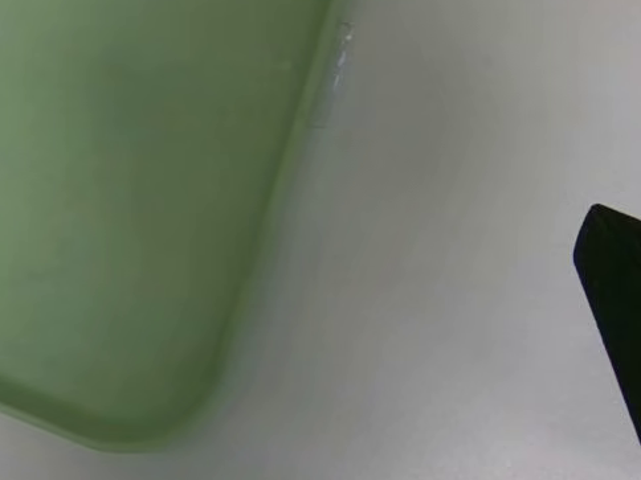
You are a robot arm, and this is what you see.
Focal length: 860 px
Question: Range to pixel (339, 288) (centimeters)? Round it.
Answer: Pixel (339, 288) sits about 25 cm away.

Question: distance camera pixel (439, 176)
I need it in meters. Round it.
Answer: Its depth is about 0.25 m.

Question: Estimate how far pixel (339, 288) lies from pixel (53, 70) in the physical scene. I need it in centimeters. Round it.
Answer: Estimated: 11 cm.

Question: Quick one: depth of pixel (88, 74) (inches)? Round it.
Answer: Depth: 10 in.

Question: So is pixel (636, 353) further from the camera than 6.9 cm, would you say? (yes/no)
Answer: yes

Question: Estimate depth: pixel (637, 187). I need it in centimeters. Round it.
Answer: Roughly 25 cm.

